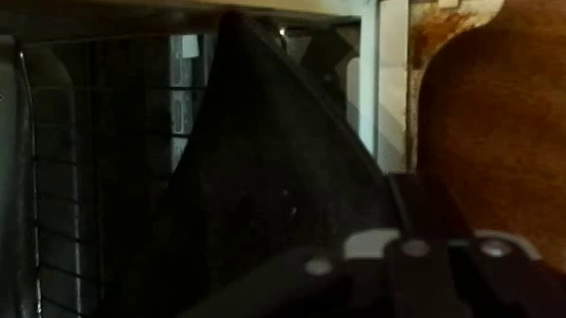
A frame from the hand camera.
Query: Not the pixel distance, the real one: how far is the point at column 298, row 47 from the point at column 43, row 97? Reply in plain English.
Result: I get 0.19 m.
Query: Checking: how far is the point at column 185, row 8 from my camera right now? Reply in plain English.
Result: 0.22 m.
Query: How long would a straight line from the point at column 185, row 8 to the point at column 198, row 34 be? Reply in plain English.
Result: That's roughly 0.11 m.
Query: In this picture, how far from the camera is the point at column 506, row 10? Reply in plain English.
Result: Somewhere near 0.27 m.
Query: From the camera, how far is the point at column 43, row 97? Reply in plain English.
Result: Approximately 0.41 m.
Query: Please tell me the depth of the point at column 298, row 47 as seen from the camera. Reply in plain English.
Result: Somewhere near 0.30 m.
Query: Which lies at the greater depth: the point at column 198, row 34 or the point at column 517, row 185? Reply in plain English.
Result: The point at column 198, row 34 lies farther out.
